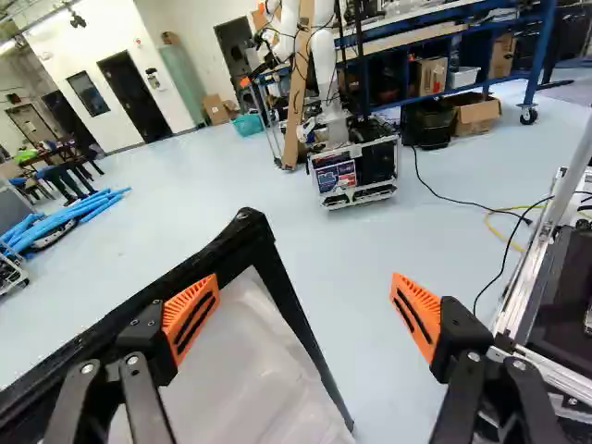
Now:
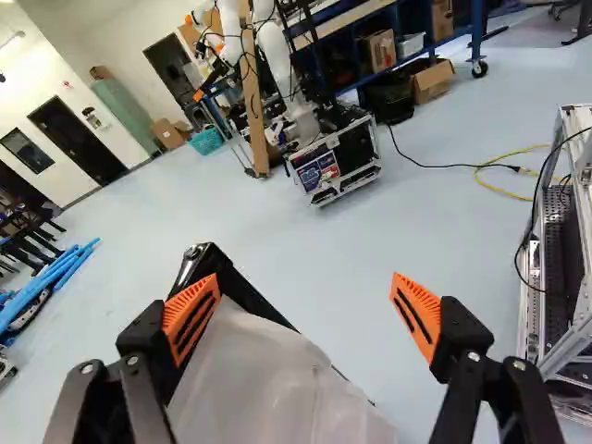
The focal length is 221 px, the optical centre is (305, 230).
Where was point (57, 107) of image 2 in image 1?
[125, 61]
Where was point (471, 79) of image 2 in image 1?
[517, 123]
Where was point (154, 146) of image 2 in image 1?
[200, 118]
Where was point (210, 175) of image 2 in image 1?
[242, 156]
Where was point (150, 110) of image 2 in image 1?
[206, 84]
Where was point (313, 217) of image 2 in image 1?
[322, 218]
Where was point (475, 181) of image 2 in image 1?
[484, 224]
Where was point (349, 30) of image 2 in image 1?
[404, 50]
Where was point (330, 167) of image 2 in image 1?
[348, 175]
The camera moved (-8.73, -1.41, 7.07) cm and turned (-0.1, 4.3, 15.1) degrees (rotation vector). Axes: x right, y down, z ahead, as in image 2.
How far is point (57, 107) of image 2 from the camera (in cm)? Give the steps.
In image 1: (125, 61)
Lens distortion: too large to triangulate
Estimated depth: about 480.1 cm
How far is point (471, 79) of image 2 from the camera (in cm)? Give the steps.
In image 1: (517, 123)
Lens distortion: too large to triangulate
Estimated depth: about 204.7 cm
